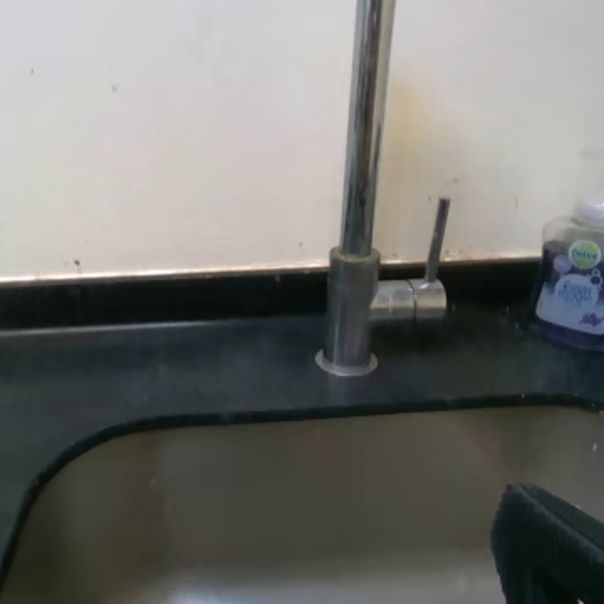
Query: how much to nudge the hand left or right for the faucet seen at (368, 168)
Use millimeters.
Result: Right: 97 mm
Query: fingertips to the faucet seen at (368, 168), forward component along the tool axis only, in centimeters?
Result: Approximately 33.9 cm
